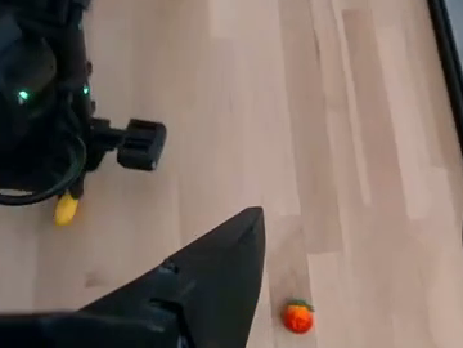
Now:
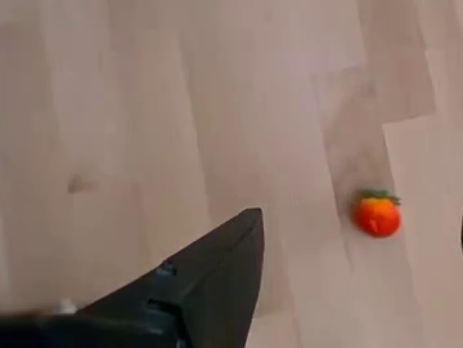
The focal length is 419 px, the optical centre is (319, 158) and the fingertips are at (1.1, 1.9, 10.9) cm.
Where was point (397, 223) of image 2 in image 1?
[310, 325]
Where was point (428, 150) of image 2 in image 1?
[336, 275]
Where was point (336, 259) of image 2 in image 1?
out of view
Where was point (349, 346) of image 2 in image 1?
out of view
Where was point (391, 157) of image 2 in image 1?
[311, 278]
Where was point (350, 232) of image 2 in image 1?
[278, 329]
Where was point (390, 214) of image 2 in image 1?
[306, 318]
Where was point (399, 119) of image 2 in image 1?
[318, 252]
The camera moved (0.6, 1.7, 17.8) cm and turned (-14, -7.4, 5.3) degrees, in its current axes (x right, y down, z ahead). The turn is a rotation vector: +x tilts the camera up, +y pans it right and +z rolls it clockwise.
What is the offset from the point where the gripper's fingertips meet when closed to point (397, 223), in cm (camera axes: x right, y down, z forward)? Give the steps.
Match in image 1: (310, 325)
Lens distortion: small, but there's too little parallax to triangulate reliably
Depth ≈ 30.2 cm
Right of the camera = (x − centre x) × depth / focal length = (397 − 319) × 30.2 / 419 = 5.6 cm
Down from the camera = (y − centre y) × depth / focal length = (223 − 158) × 30.2 / 419 = 4.7 cm
From the fingertips = (right, down, depth) − fingertips = (5.6, 4.7, 30.2) − (1.1, 1.9, 10.9) = (4.5, 2.8, 19.3) cm
Between the fingers? no
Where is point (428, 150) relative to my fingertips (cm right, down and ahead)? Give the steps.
Match in image 1: (336, 275)
Lens distortion: small
Corrected for the turn = (336, 275) rotated by (14, 7.4, -5.3) degrees = (395, 166)
Disparity in x = 395 − 428 = -33 px
Pixels from centre = 395 − 319 = 76 px
Depth = (focal length × move right − pixels from centre × move ahead) / disparity = (419 × 0.6 − 76 × 17.8) / (-33) = (251.4 − 1352.8) / (-33) = -1101.4 / (-33) = 33.4 cm
Right of the camera = (x − centre x) × depth / focal length = (428 − 319) × 33.4 / 419 = 8.7 cm
Down from the camera = (y − centre y) × depth / focal length = (150 − 158) × 33.4 / 419 = -0.6 cm
From the fingertips = (right, down, depth) − fingertips = (8.7, -0.6, 33.4) − (1.1, 1.9, 10.9) = (7.6, -2.5, 22.5) cm
Between the fingers? no
